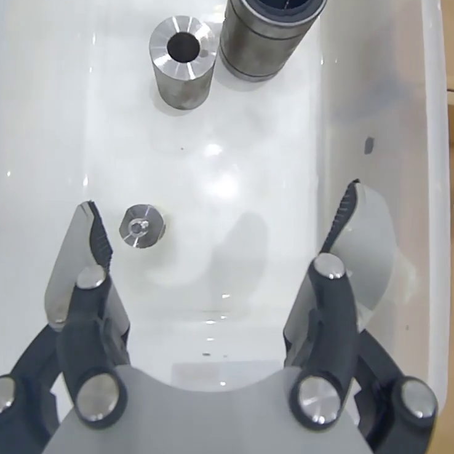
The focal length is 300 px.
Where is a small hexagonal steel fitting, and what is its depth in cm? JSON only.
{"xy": [142, 229], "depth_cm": 16.3}
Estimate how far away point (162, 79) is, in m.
0.175
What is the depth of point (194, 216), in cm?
21.4
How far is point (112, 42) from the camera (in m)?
0.211
